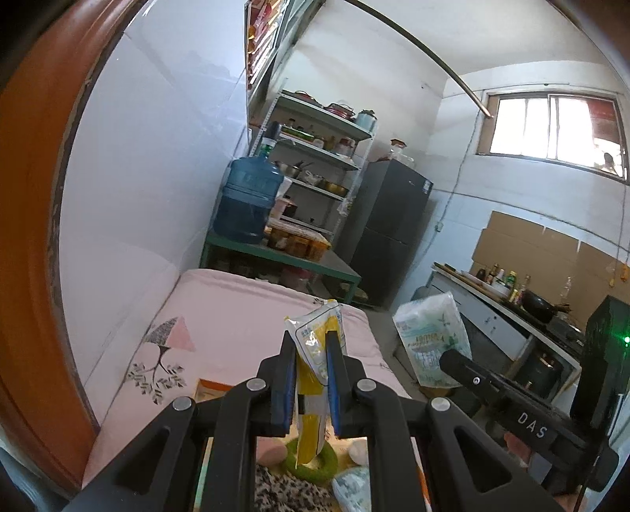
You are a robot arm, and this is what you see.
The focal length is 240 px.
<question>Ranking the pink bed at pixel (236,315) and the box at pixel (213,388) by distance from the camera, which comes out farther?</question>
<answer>The pink bed is further away.</answer>
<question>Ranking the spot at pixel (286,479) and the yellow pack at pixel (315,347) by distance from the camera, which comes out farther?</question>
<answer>The spot at pixel (286,479) is further away.</answer>
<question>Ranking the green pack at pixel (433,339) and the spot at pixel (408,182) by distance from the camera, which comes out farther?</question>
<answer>The spot at pixel (408,182) is further away.</answer>
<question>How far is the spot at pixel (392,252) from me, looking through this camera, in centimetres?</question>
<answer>The depth is 232 centimetres.</answer>
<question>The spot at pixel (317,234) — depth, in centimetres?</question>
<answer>Around 123 centimetres.</answer>
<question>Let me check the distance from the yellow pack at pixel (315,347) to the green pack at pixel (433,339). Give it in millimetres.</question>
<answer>The distance is about 109 millimetres.</answer>
